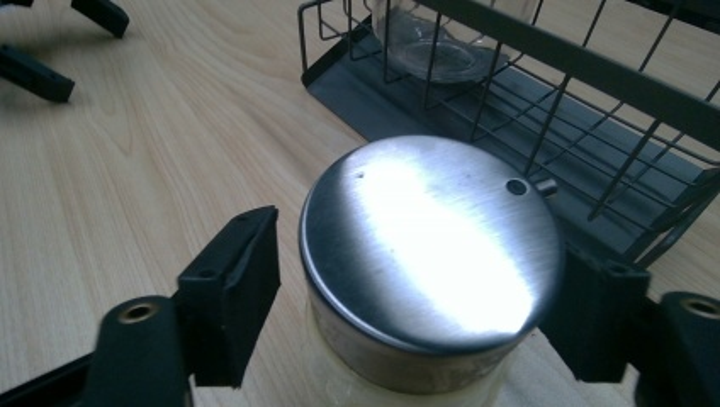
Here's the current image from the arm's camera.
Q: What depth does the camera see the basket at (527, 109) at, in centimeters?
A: The basket at (527, 109) sits about 24.3 centimeters away.
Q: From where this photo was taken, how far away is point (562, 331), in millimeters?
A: Somewhere near 79 millimeters.
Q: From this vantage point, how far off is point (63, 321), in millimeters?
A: Somewhere near 166 millimeters.
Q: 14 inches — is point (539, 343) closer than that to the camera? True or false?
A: True
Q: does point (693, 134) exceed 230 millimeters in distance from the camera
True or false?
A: False
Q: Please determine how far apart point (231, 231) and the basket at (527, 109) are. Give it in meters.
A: Best guess: 0.224 meters.
